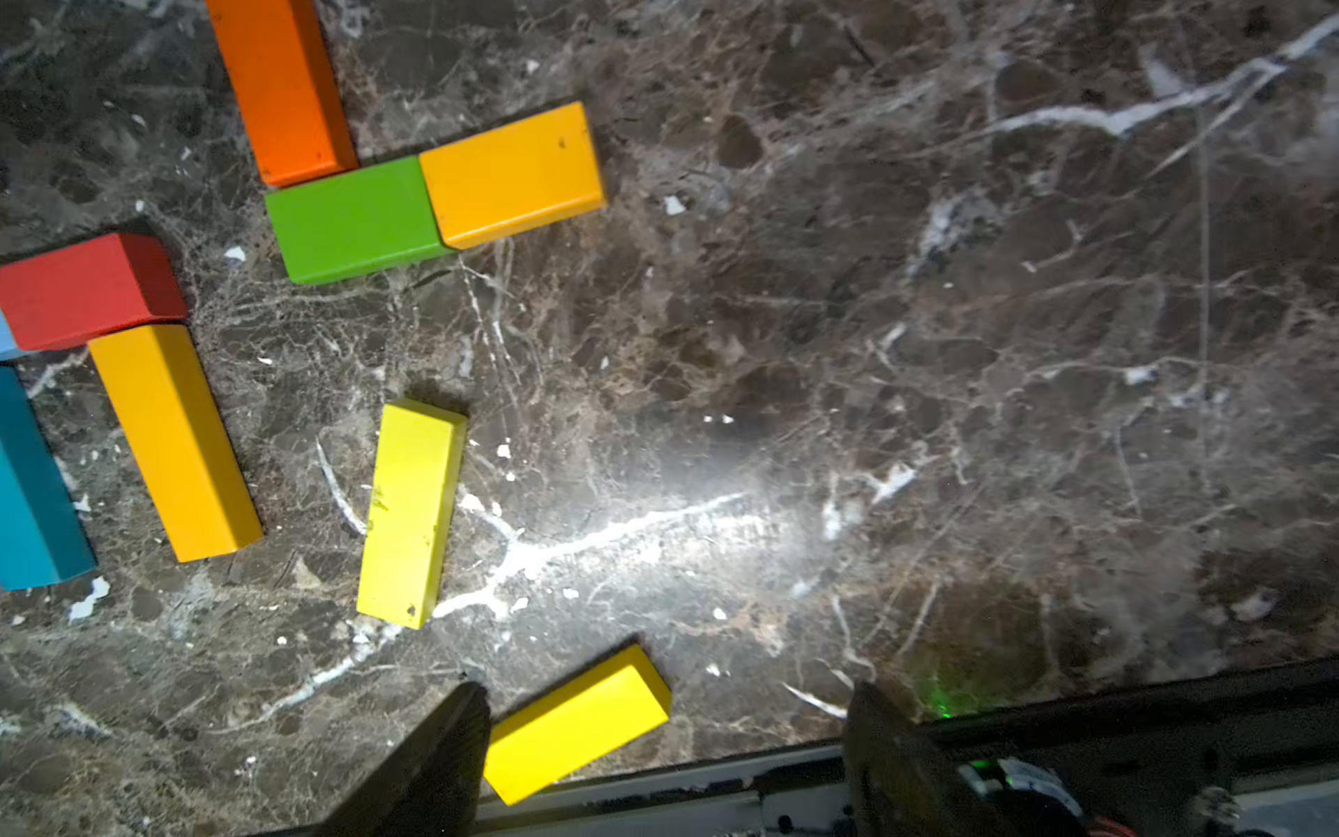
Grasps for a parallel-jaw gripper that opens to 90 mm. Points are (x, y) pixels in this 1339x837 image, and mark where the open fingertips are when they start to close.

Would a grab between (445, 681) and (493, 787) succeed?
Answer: No

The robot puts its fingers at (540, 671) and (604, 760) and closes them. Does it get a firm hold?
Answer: Yes

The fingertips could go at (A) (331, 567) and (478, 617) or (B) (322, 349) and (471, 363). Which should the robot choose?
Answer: A

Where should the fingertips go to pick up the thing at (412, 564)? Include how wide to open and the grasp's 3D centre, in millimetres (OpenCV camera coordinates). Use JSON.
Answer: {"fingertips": [[360, 492], [475, 528]], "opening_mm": 52, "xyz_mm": [-106, 34, 203]}

